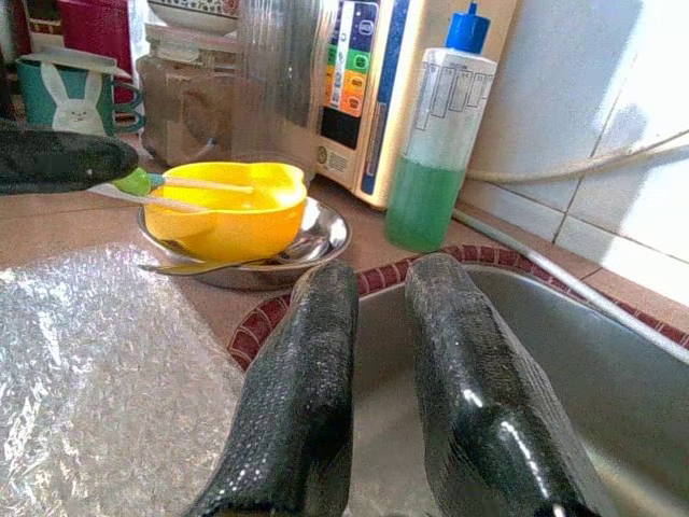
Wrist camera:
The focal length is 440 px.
What margin of depth does pixel (x=98, y=448) have over pixel (x=313, y=350)? Round it. Answer in a sentence. -> It's 4 inches farther away.
What margin of depth does pixel (x=509, y=44) have over pixel (x=413, y=243)? Round it. Answer in a sentence. -> It's 3 inches farther away.
Which is nearer in depth, pixel (x=261, y=65) or pixel (x=122, y=172)? Answer in a sentence. -> Pixel (x=122, y=172) is in front.
From this vantage point, how far off is pixel (x=643, y=480)? Round it. Answer in a sentence. -> Pixel (x=643, y=480) sits about 14 inches away.
